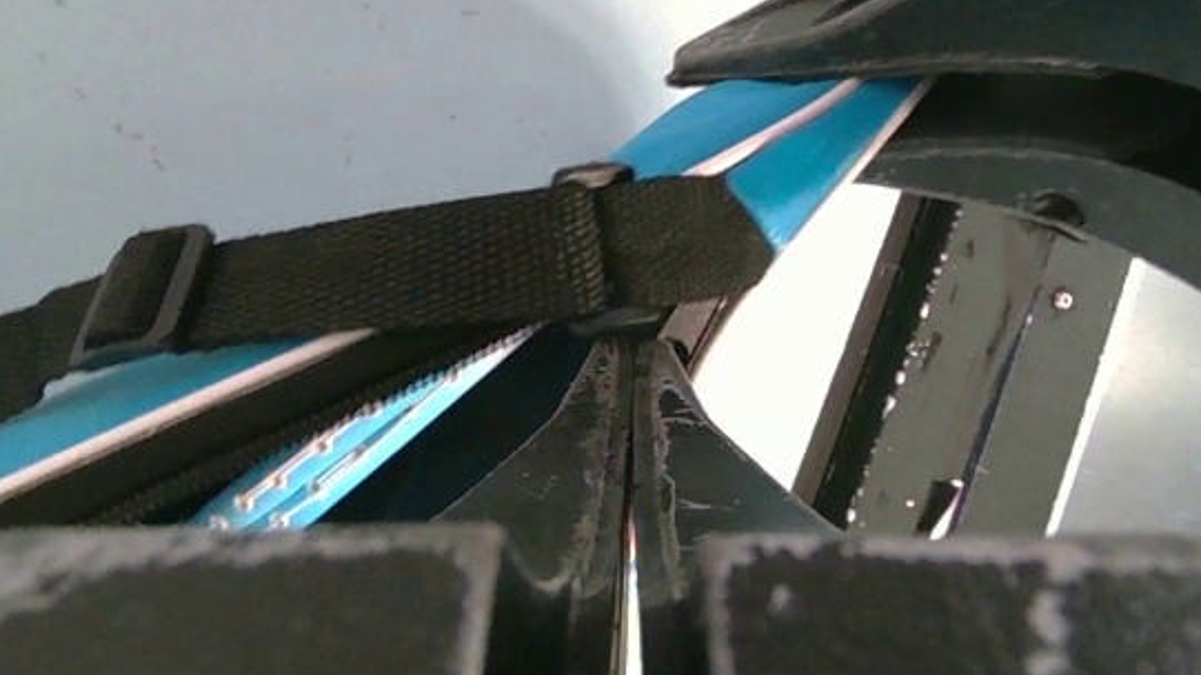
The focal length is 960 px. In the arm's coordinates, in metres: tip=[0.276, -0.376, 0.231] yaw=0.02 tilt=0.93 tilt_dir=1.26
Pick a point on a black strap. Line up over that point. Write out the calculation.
Black strap: at (564, 252)
Where the gripper would land: (402, 281)
Gap right in the image ~ -0.015 m, after correcting for the viewing angle (in raw pixels, the point is right of the landing spot)
Gap up in the image ~ 0.017 m
Image right, in the arm's axes = (cos(yaw), sin(yaw)) = (cos(0.02), sin(0.02)) = (1.000, 0.020)
Image up, in the arm's axes = (-sin(yaw), cos(yaw)) = (-0.020, 1.000)
Move = gap right * image right + gap up * image up = -0.015 * (1.000, 0.020) + 0.017 * (-0.020, 1.000) = (-0.015, 0.017) m
New position = tip + move = (0.276, -0.376) + (-0.015, 0.017) = (0.261, -0.359) m
Length of the move = sqrt((-0.015)**2 + 0.017**2) = 0.023 m
Lined up before the move (within 0.02 m)? 0.023 >= 0.02, so no
